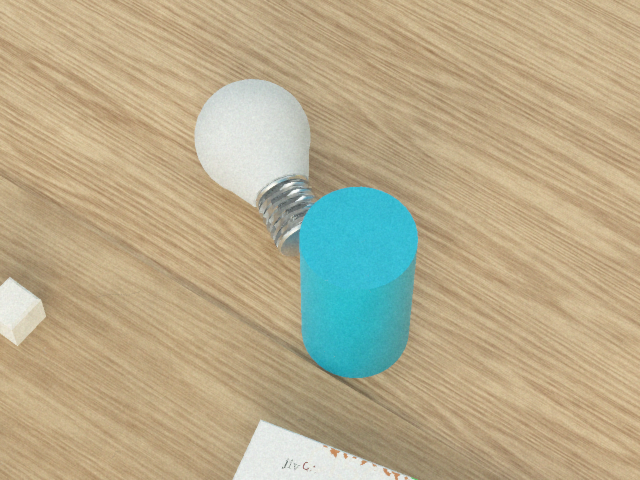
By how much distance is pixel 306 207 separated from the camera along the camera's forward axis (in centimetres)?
72.3

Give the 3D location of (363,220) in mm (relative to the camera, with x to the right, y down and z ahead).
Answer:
(17, -8, 668)

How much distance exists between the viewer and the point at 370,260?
0.659 metres

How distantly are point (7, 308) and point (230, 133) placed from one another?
11.9 cm

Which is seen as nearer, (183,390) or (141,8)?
(183,390)

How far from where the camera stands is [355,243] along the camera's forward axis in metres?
0.663

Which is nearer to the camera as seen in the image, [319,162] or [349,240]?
[349,240]

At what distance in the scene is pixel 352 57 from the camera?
2.636 feet

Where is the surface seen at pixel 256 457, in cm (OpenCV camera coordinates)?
(-2.5, 8.6, 67.7)

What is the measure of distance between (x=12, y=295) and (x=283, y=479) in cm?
14.2

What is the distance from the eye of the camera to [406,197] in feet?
2.513

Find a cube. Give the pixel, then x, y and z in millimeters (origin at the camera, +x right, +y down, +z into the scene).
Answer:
[18, 311], at (-126, 30, 715)

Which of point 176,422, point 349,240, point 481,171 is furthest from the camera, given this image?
point 481,171

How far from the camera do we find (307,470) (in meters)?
0.674

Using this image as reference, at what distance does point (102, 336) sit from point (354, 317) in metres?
0.120

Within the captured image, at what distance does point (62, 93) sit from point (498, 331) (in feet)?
0.758

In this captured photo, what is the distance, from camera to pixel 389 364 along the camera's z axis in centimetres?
72.2

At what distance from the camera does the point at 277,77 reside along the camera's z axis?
2.618ft
